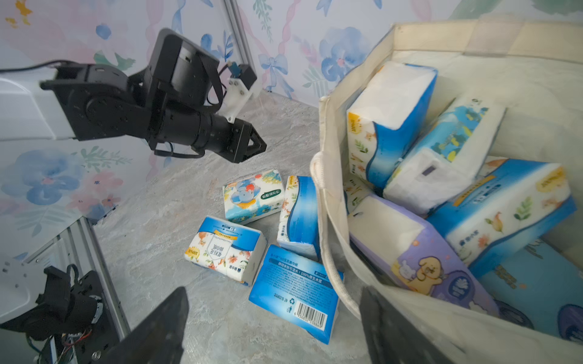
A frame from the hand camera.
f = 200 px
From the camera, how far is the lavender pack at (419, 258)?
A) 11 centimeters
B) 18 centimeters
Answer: B)
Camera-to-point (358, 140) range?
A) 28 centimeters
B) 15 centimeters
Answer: A)
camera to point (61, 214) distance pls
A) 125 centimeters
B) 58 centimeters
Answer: B)
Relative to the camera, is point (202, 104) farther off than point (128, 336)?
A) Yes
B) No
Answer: A)
